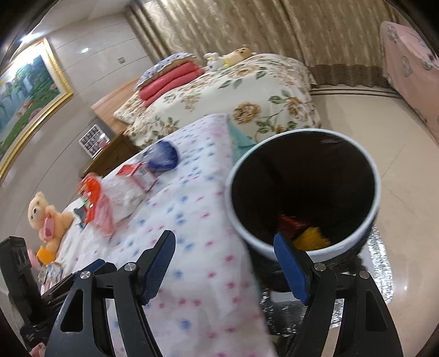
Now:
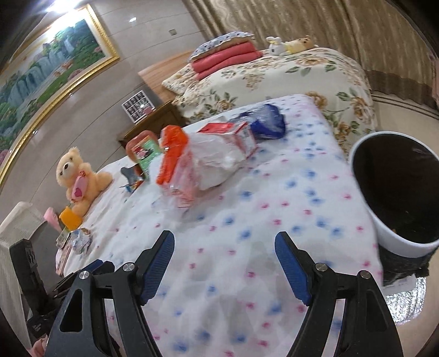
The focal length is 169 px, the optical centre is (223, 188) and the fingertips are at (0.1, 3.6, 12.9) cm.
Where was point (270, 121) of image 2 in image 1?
[162, 156]
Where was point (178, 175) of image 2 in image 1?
[98, 214]
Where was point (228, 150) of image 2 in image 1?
[128, 189]
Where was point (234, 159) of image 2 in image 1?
[130, 196]
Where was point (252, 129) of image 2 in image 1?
[150, 166]
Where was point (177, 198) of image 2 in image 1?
[101, 230]
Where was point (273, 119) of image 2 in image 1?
[165, 154]
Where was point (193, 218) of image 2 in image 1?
[114, 244]
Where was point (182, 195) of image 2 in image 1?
[103, 228]
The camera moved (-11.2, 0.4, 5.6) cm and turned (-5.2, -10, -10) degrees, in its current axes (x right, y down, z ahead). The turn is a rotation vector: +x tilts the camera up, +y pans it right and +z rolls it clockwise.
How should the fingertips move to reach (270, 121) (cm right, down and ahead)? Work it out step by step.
In image 1: (162, 156)
Lens distortion: too large to triangulate
Depth: about 22.0 cm
Right of the camera: about 6.8 cm
Down from the camera: about -9.6 cm
From the fingertips = (right, down, depth) - fingertips = (6.8, -9.6, 22.0) - (0.1, 3.6, 12.9) = (6.7, -13.2, 9.1) cm
Would the fingertips close on that exact spot? no
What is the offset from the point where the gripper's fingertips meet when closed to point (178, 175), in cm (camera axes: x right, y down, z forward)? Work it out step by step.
In image 1: (98, 214)
Lens distortion: too large to triangulate
Depth: about 19.2 cm
Right of the camera = (x - centre x) * depth / focal length = (178 - 223) * 19.2 / 169 = -5.1 cm
Down from the camera = (y - centre y) * depth / focal length = (175 - 188) * 19.2 / 169 = -1.5 cm
From the fingertips = (right, down, depth) - fingertips = (-5.1, -1.5, 19.2) - (0.1, 3.6, 12.9) = (-5.2, -5.1, 6.3) cm
Would the fingertips close on that exact spot? no
